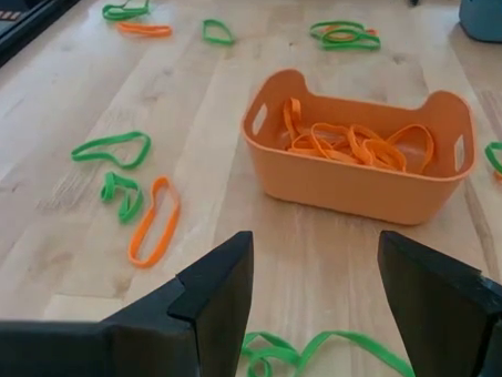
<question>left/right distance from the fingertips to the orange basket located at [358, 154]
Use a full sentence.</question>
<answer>The left/right gap between the gripper fingers and the orange basket located at [358, 154] measures 4.6 cm right.</answer>
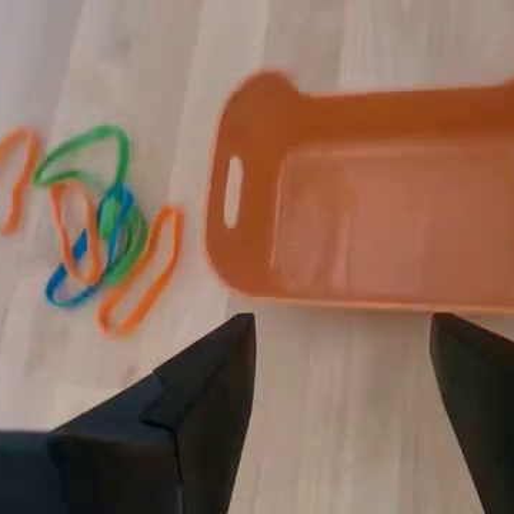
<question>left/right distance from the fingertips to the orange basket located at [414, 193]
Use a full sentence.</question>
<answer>The left/right gap between the gripper fingers and the orange basket located at [414, 193] measures 4.5 cm right.</answer>
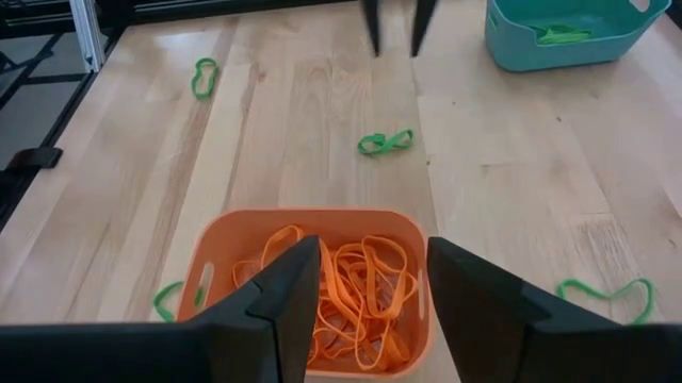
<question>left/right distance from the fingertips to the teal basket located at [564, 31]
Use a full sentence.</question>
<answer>The left/right gap between the gripper fingers and the teal basket located at [564, 31] measures 24.9 cm right.</answer>
